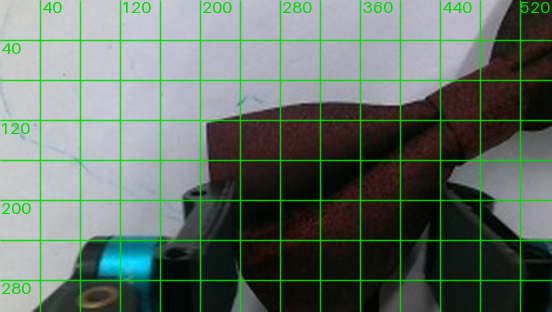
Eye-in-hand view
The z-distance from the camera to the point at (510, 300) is 2.4 in.
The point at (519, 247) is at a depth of 2.5 in.
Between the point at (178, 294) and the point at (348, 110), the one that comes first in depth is the point at (178, 294).
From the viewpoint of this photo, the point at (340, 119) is 3.6 in away.
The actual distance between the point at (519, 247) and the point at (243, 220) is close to 2.1 in.
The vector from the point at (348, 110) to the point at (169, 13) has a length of 2.7 in.
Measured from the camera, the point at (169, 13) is 5.3 in away.
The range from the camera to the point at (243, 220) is 3.8 in.
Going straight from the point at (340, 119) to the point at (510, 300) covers 1.8 in.
